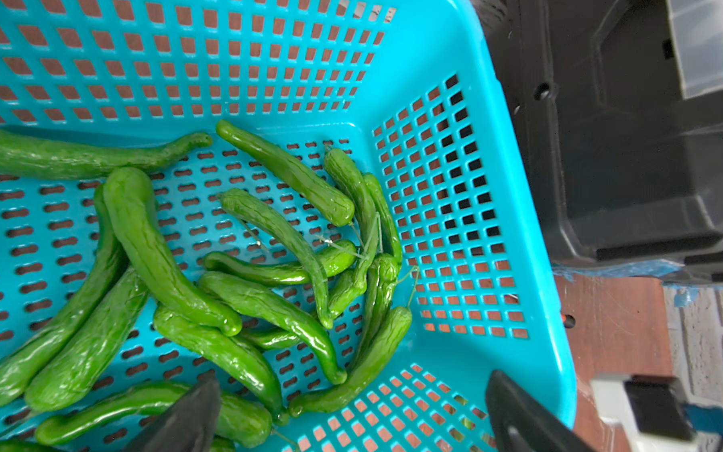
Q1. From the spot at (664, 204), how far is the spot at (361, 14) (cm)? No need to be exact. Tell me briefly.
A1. Just about 18 cm.

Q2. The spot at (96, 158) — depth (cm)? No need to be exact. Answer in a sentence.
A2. Its depth is about 14 cm.

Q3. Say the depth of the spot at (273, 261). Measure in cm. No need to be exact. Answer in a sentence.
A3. I'd say 19 cm.

